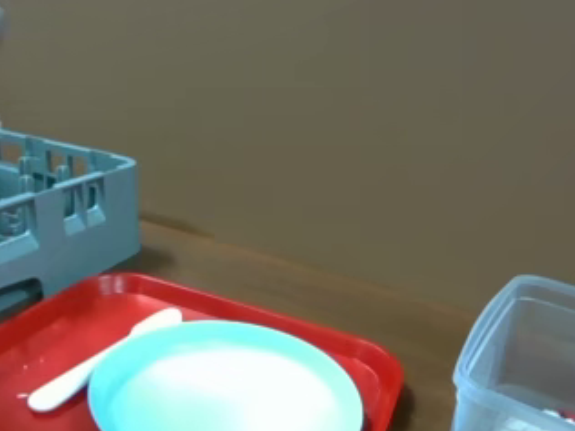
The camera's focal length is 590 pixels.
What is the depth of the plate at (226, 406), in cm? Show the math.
Actual span ≈ 18.0 cm
Edge pixels: (91, 410), (363, 410)
Apparent span = 363 - 91 = 272 px
Depth = focal length × actual span / apparent span = 590 × 18.0 / 272 = 39.0 cm
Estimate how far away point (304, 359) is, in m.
0.46
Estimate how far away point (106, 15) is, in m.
0.68
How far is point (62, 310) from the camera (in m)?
0.51
